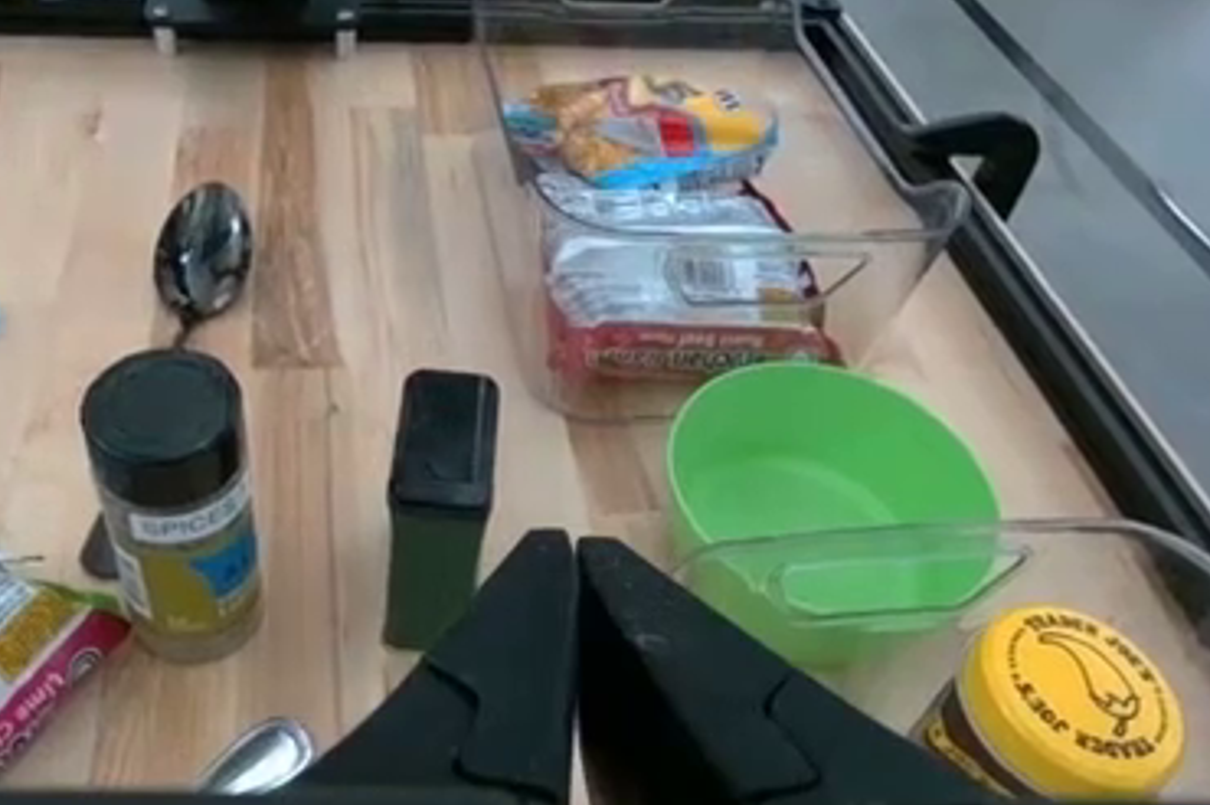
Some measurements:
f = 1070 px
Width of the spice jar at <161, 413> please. 1.7 in.
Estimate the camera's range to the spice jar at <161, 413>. 11.5 in.
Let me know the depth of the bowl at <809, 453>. 17.1 in.
